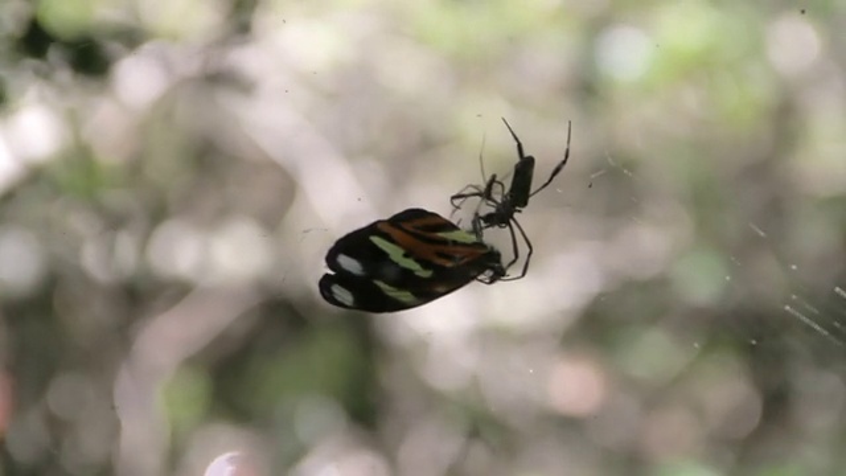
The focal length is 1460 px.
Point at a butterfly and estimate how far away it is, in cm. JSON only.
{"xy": [406, 263], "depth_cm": 26.4}
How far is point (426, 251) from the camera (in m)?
0.266
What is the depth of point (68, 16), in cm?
36.7
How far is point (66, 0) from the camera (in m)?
0.369
